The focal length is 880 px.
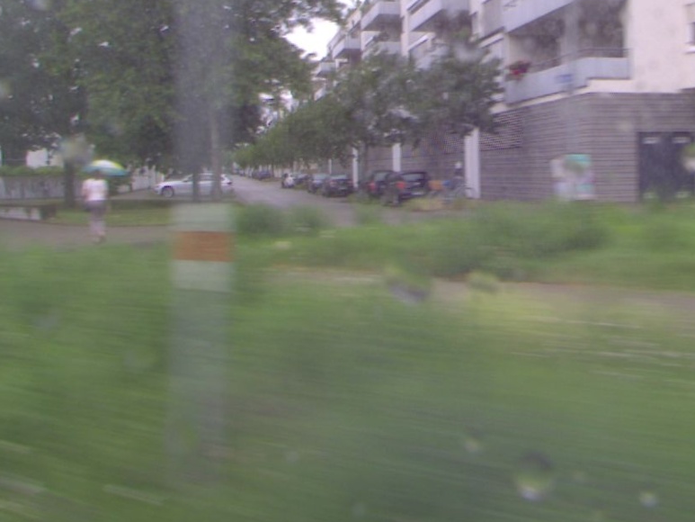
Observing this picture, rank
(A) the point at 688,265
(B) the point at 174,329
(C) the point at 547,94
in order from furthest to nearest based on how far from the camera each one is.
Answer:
(C) the point at 547,94 > (A) the point at 688,265 > (B) the point at 174,329

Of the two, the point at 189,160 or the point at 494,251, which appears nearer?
the point at 494,251

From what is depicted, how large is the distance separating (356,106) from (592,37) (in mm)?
16870

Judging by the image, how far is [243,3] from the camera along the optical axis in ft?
119

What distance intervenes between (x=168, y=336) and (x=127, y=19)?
33.1m

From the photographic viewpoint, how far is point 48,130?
39.4 metres

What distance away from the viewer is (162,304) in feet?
16.8

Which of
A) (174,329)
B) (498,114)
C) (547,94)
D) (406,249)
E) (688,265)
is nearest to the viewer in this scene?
(174,329)

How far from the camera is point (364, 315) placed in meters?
3.80

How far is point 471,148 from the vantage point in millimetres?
41422

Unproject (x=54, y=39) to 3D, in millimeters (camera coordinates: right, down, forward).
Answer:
(-11568, -8625, 37312)

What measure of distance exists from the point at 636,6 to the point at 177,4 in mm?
17263

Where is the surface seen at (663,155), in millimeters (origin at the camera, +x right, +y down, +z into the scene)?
(10406, -3320, 27777)

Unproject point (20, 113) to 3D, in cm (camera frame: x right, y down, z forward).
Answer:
(-1308, -583, 3825)

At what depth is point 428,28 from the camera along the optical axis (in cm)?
4935

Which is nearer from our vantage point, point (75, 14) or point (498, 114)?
point (75, 14)

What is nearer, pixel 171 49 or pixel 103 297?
pixel 103 297

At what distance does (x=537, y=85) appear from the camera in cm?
3173

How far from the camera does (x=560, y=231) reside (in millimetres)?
11121

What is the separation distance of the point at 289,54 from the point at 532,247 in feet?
88.0

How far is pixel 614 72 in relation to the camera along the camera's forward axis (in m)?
27.3

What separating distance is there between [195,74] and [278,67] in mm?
3570

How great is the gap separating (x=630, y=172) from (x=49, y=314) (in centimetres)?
2503
